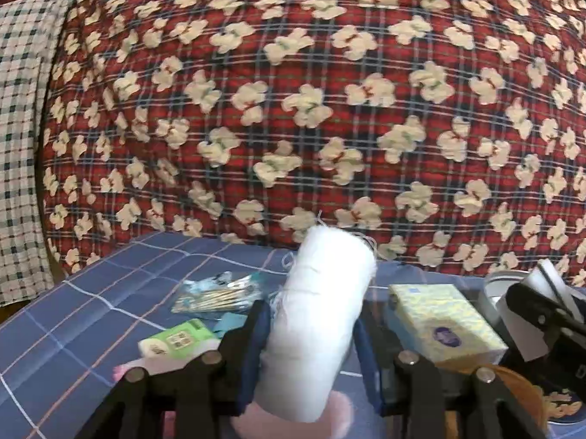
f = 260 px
deeper object, the yellow tissue pack vs the white gauze roll:
yellow tissue pack
farther target (the green packet, the red floral quilt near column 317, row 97):
red floral quilt
Euclidean distance the yellow tissue pack near column 442, row 326 to the red floral quilt (centimetres):
35.7
width of the white gauze roll (centimetres):
3.1
